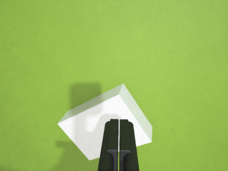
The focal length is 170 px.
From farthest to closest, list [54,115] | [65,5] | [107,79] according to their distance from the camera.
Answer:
[54,115], [107,79], [65,5]

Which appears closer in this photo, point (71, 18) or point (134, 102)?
point (71, 18)

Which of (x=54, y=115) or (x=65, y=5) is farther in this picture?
(x=54, y=115)

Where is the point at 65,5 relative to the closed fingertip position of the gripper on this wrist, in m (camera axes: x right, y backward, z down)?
(-0.054, -0.036, -0.118)

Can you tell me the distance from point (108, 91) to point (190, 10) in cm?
11.8

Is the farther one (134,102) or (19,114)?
(19,114)

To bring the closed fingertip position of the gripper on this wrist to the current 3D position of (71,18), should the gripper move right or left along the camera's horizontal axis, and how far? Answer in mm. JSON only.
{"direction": "left", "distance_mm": 48}

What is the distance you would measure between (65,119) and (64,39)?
0.096 m

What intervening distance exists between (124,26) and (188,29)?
0.059 meters

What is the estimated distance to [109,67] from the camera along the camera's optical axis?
18.8cm

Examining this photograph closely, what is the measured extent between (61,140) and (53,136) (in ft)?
0.049

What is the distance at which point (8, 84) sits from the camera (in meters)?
0.236

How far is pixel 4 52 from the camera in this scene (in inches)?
8.34

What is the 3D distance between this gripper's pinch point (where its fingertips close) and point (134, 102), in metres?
0.069

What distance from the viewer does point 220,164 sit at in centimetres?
21.4

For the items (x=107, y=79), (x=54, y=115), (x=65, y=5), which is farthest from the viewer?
(x=54, y=115)

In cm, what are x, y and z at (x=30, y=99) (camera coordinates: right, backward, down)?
(-12.1, -24.0, 2.1)

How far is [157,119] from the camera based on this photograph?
0.204m

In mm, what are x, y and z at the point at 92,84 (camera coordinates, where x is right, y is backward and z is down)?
(-26, -203, -1)

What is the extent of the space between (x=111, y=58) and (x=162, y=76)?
0.197ft

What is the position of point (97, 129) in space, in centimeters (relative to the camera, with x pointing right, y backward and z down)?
(-2.0, -19.7, 5.2)

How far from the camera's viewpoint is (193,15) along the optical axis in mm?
146

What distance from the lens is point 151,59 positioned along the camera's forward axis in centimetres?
17.2

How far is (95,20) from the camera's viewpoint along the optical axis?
6.61 inches

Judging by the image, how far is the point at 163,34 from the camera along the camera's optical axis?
0.521 ft

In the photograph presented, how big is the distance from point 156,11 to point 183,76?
0.072 m
